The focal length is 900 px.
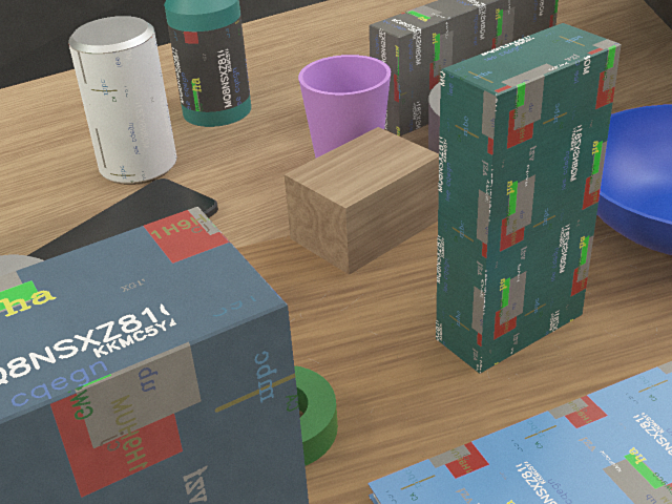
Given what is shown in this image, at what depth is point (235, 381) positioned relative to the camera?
267 mm

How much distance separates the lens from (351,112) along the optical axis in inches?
26.04

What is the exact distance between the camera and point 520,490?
0.45m

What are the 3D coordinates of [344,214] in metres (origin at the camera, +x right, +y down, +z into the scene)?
(0.006, -0.025, 0.592)

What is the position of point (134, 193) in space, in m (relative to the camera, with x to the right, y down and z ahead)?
(-0.160, -0.046, 0.707)

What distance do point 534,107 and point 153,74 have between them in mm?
349

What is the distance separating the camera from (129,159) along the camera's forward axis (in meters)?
0.71

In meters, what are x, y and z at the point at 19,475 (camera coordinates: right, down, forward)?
(-0.086, 0.061, 0.241)

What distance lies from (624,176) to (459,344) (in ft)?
0.75

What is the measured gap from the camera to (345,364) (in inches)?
21.55

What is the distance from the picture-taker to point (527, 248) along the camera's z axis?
1.650 feet

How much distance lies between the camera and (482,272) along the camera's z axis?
493 millimetres

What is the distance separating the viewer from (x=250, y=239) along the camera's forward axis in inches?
26.02

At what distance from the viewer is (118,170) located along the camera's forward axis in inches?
28.44

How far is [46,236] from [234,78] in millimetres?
224

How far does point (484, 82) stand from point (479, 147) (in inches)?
1.31
